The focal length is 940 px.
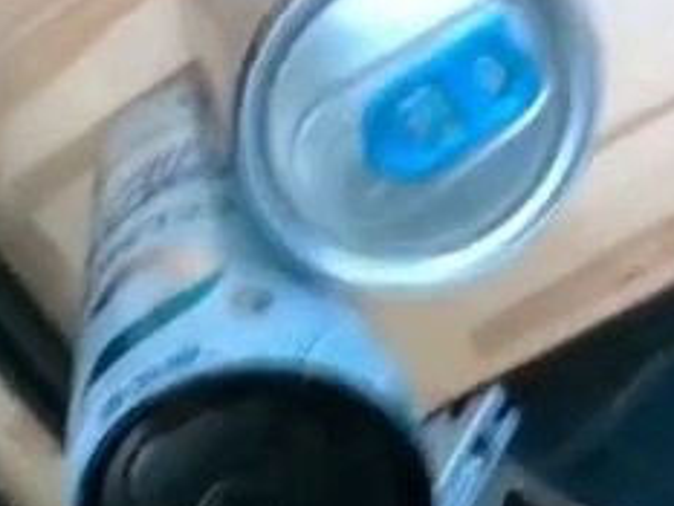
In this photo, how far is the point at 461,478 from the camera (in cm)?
31.0

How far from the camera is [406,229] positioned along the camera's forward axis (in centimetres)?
14.2

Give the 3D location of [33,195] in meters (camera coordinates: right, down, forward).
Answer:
(-0.092, -0.018, 0.276)

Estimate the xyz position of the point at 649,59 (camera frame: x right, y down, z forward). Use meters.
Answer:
(0.087, -0.054, 0.295)

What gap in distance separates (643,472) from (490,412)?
90 mm

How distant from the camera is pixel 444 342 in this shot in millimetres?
326

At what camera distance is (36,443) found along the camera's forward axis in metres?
0.307

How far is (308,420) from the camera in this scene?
0.414 feet

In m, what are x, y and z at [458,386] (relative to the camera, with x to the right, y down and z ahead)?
(0.041, 0.047, 0.335)

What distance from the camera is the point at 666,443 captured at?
37.3 cm

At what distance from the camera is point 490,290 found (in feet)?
1.049

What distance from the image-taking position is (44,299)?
29.1 centimetres

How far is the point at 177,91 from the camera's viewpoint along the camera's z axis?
0.259 m
